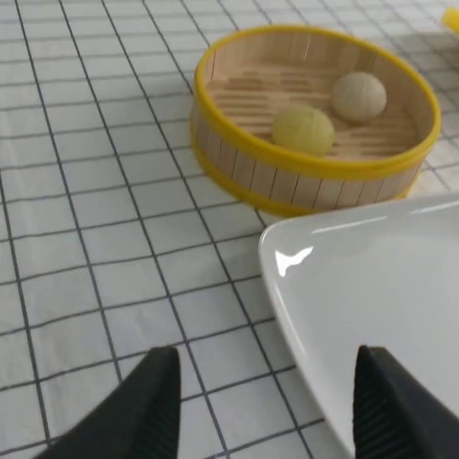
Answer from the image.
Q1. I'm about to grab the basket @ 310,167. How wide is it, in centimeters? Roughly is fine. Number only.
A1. 22

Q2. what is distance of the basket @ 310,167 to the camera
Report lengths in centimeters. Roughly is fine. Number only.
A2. 45

